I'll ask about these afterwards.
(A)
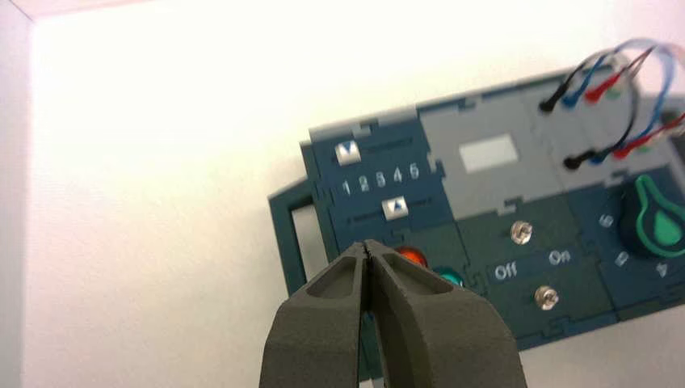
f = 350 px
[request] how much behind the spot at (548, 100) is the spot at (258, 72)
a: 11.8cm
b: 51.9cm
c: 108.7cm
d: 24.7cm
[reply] a
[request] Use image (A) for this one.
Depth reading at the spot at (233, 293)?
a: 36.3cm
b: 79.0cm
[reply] a
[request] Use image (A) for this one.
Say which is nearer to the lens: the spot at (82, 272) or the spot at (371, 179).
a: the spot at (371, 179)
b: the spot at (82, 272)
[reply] a
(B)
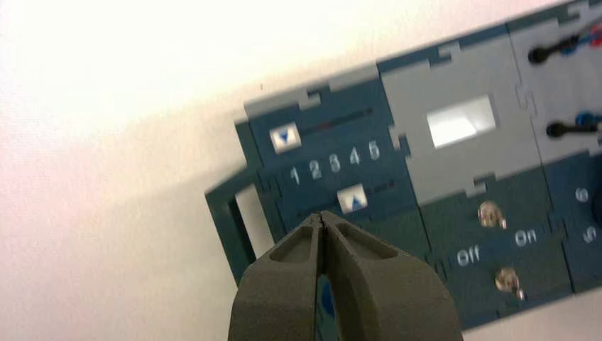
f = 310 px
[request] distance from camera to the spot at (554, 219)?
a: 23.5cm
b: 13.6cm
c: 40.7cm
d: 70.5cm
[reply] a
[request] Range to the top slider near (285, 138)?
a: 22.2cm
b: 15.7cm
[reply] a
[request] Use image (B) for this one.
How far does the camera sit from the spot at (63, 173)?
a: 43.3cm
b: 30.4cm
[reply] b
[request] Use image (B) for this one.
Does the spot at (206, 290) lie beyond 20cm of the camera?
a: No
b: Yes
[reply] b
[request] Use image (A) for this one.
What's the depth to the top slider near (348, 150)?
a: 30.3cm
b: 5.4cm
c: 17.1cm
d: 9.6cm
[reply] a
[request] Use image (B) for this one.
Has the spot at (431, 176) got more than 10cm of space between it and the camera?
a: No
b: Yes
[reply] b
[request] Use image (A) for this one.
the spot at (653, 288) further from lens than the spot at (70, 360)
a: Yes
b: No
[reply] b
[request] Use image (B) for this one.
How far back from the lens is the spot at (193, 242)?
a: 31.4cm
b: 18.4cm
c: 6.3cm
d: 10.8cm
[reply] a
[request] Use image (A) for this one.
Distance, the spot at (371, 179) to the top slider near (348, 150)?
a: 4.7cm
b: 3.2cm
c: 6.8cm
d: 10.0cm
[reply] b
